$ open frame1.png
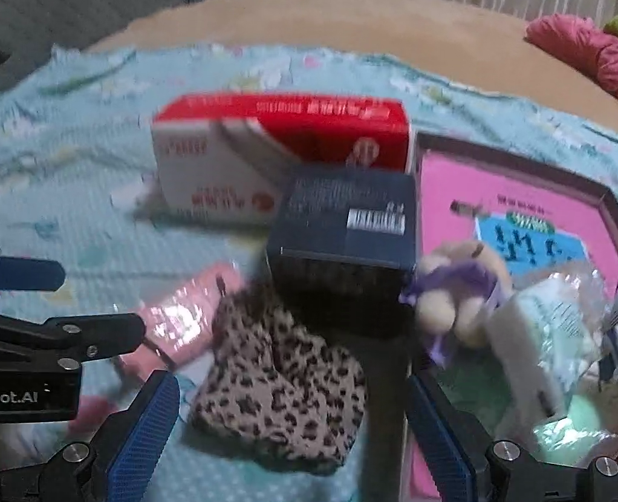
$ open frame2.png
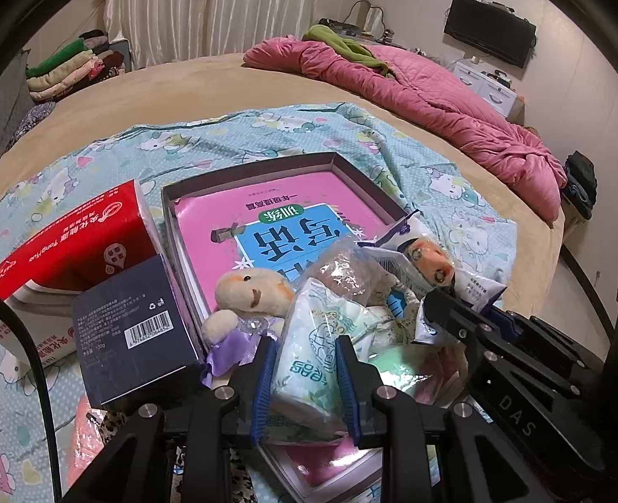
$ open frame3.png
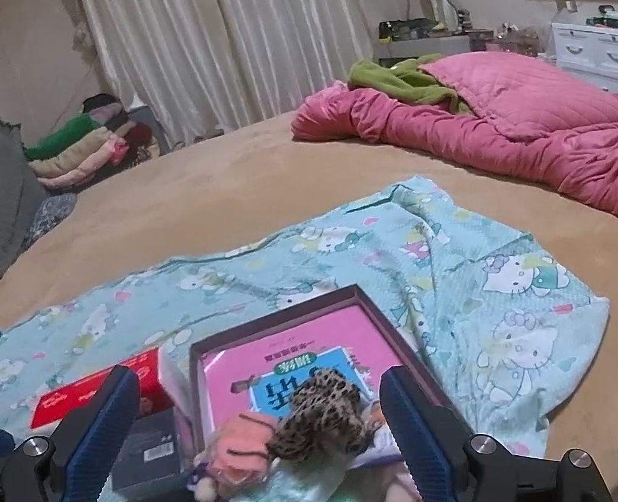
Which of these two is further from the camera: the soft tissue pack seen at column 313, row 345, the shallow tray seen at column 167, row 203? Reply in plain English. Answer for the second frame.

The shallow tray lies farther out.

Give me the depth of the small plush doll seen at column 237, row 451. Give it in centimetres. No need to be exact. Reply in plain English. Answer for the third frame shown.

The depth is 23 centimeters.

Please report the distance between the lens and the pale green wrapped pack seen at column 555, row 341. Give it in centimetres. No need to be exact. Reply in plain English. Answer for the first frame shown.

Estimated at 12 centimeters.

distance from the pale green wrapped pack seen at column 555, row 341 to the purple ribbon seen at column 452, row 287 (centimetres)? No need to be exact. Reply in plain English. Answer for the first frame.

I get 6 centimeters.

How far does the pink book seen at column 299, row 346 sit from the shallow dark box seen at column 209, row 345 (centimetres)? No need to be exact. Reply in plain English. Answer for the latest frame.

I'd say 11 centimeters.

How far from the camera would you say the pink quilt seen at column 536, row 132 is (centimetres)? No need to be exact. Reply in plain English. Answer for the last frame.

61 centimeters, roughly.

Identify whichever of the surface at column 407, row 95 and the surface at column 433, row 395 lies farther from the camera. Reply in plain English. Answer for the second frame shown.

That would be the surface at column 407, row 95.

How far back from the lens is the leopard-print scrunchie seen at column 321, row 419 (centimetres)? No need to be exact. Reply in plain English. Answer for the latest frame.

21 centimeters.

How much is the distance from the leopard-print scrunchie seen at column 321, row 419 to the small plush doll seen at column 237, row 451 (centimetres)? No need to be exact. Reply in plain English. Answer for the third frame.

Roughly 7 centimeters.

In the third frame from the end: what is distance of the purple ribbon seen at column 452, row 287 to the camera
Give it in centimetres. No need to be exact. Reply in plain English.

Depth: 17 centimeters.

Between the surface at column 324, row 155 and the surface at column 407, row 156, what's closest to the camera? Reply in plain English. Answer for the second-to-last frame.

The surface at column 324, row 155 is the nearer one.

